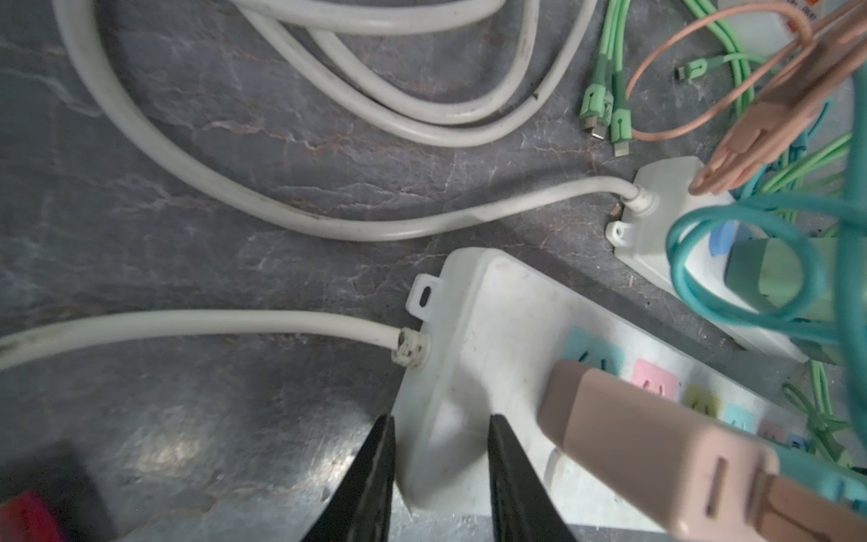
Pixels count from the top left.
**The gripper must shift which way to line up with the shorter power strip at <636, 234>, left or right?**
Right.

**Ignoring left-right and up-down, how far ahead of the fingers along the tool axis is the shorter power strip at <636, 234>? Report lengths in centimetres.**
8.0 centimetres.

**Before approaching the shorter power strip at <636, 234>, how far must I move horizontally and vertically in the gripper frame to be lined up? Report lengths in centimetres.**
Right: 10.1 centimetres / up: 3.1 centimetres.

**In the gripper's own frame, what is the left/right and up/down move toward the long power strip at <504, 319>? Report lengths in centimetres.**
Right: 2.1 centimetres / up: 2.9 centimetres.

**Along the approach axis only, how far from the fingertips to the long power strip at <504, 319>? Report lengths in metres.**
0.017 metres.

